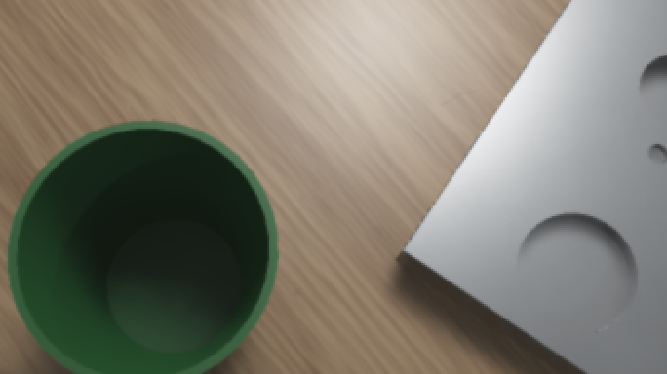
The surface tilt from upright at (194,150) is 9°.
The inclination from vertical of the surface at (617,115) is 90°.
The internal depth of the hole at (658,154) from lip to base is 0.004 m.
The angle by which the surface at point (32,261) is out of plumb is 8°.
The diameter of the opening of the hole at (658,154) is 0.008 m.
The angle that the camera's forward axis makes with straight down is 14°.
